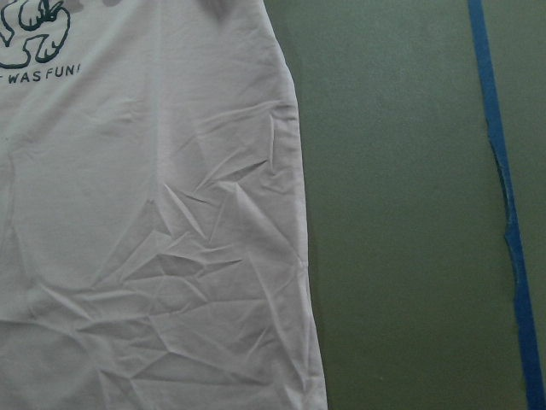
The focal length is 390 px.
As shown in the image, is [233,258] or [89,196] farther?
[89,196]

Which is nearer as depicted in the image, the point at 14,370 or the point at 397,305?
the point at 397,305

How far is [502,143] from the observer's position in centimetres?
26.8

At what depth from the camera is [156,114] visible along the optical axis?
1.031 ft

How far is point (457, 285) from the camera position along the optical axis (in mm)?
251

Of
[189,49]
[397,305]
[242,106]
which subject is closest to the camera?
[397,305]

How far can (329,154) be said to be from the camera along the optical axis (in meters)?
0.286

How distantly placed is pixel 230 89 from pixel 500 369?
266 mm

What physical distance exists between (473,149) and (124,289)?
10.39 inches

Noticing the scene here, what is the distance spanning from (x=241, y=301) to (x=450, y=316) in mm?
134

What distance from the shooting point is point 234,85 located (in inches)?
12.29

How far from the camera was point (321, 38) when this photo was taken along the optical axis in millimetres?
310

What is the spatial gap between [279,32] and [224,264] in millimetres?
189

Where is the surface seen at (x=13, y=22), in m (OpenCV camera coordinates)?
(-0.242, -0.168, 0.363)

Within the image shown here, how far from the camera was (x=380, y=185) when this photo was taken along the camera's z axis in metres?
0.274

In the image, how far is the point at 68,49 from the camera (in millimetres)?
344

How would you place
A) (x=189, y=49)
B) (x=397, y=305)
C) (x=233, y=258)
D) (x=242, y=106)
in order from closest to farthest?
1. (x=397, y=305)
2. (x=233, y=258)
3. (x=242, y=106)
4. (x=189, y=49)

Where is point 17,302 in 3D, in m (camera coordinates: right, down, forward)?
(-0.192, 0.074, 0.294)

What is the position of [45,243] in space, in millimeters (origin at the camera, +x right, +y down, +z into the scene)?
(-176, 30, 303)

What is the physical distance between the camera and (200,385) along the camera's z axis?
0.260m

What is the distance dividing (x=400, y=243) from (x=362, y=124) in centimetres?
9.0

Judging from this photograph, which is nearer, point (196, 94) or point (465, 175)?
point (465, 175)

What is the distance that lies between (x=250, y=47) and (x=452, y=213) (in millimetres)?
199
